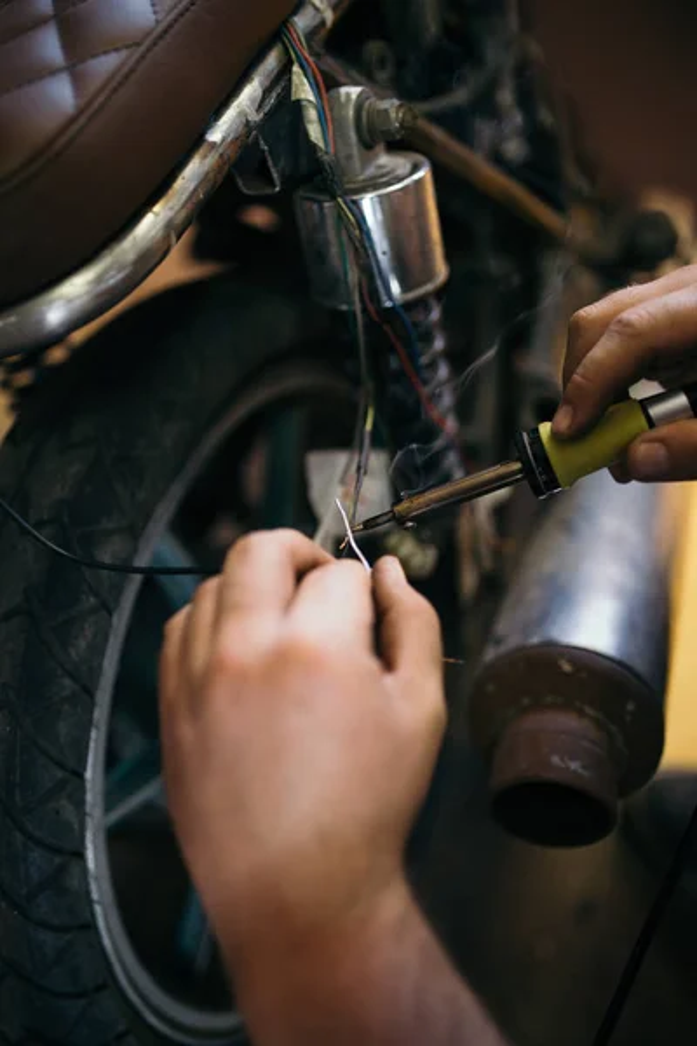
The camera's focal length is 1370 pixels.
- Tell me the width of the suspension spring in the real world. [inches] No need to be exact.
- ~2 in
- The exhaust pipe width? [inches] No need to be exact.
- ~4 in
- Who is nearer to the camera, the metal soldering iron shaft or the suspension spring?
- The metal soldering iron shaft
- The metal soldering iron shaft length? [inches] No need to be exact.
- ~4 in
